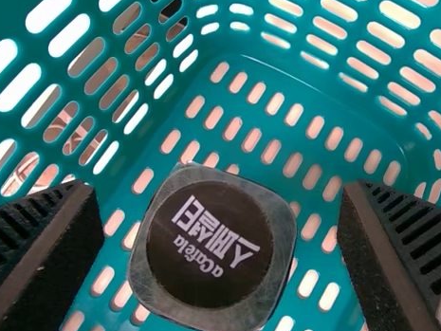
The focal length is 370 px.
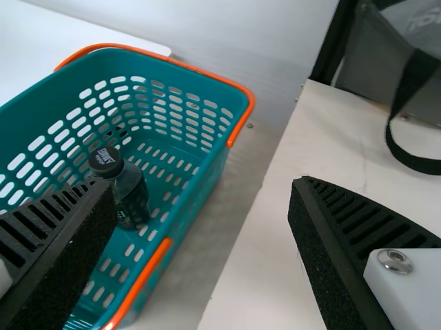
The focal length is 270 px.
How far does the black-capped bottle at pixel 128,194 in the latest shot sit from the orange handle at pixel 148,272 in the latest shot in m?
0.155 m.

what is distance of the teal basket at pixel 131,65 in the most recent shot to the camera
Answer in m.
0.439 m.

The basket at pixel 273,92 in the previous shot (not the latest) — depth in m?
0.303 m.

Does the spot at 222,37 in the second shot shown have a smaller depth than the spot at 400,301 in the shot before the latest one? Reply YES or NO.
NO.

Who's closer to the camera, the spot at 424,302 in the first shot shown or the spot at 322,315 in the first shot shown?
The spot at 424,302 in the first shot shown.

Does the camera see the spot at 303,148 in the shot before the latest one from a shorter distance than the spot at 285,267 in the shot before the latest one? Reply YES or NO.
NO.

